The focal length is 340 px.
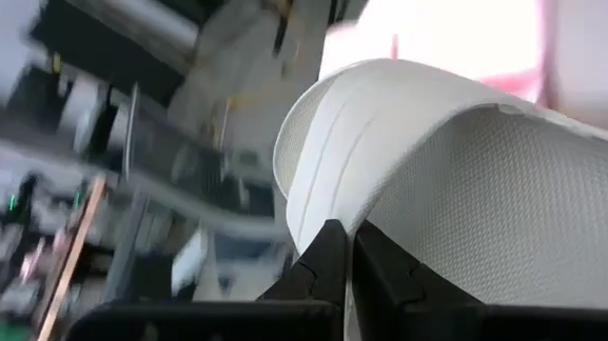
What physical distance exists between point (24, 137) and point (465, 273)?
4148mm

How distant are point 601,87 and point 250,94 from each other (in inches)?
128.77

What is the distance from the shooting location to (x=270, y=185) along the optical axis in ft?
4.869

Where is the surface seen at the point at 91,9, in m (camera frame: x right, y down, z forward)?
(-2.403, -1.815, 3.939)

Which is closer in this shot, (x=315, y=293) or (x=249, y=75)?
(x=315, y=293)

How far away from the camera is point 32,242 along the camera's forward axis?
240.7 cm

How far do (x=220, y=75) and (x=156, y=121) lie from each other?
2.974 meters

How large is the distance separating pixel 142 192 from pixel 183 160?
0.282 metres

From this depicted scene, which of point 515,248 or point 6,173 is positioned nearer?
point 515,248

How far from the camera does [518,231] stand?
144 mm

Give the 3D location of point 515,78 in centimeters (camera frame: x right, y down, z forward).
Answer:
(13.6, -5.9, 21.3)

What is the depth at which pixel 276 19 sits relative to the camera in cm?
344.0

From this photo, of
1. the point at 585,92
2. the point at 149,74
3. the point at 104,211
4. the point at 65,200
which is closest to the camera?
the point at 585,92

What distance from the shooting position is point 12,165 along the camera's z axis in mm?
3228

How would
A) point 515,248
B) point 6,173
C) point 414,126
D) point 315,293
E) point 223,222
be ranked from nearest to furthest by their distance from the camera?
1. point 315,293
2. point 414,126
3. point 515,248
4. point 223,222
5. point 6,173

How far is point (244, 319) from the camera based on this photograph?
0.035m

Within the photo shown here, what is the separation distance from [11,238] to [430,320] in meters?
3.081

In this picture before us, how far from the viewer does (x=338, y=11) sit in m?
2.550

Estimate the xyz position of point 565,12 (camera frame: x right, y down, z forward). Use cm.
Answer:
(16.9, -10.2, 21.3)

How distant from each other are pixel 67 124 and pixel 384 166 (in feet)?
13.809

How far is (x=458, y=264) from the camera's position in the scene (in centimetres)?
14.9

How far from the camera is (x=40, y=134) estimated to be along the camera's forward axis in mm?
3360

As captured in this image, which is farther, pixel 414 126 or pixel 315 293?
pixel 414 126
